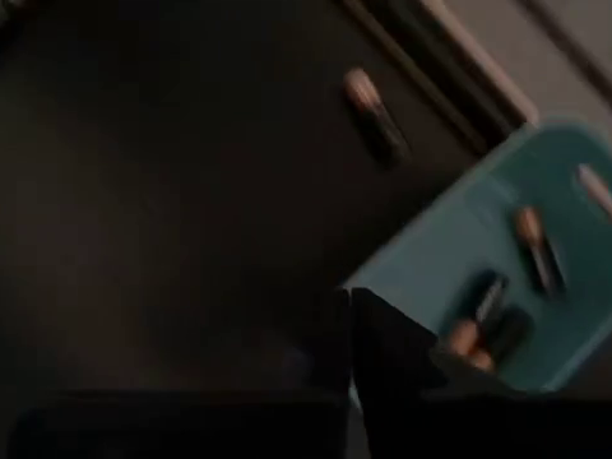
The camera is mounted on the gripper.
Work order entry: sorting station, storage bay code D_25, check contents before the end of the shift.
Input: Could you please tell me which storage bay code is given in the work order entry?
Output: The storage bay code given is D_25.
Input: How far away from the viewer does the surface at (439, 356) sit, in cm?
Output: ~6.8 centimetres.
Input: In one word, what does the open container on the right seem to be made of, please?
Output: Plastic
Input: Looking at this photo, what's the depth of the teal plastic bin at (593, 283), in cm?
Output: ~21.4 centimetres.
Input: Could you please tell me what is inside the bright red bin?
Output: The bin is teal, not red; it holds several small batteries or similar cylinders.
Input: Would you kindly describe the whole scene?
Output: The photo is dim and blurry, looking down at a dark surface. A teal container on the right holds several small cylindrical objects, and a similar dark one with a copper-coloured end lies outside it. Dark gripper parts show along the bottom edge.
